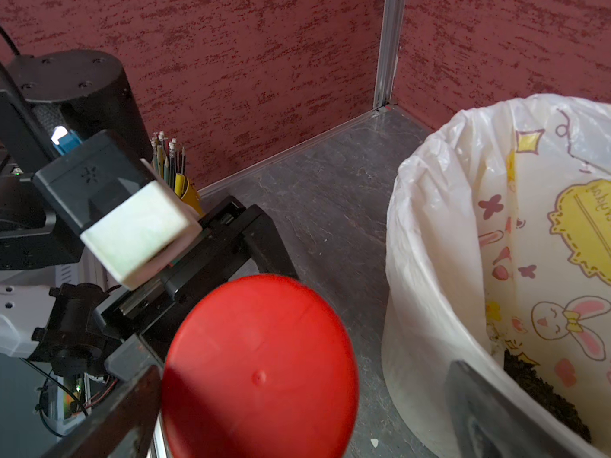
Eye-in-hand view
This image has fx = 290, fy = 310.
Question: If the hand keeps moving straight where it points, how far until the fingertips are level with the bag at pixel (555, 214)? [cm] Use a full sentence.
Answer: The axial distance from the jaws to the bag at pixel (555, 214) is 17.4 centimetres.

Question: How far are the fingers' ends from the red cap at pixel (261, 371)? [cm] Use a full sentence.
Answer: The red cap at pixel (261, 371) sits 1.5 centimetres from the gripper's fingertips.

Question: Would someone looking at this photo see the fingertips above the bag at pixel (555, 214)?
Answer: No.

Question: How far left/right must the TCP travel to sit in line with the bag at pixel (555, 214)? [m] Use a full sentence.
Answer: To line the gripper up with the bag at pixel (555, 214), it needs to move 0.227 metres right.

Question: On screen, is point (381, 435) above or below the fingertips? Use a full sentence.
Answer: In the photo, point (381, 435) is below the fingertips.

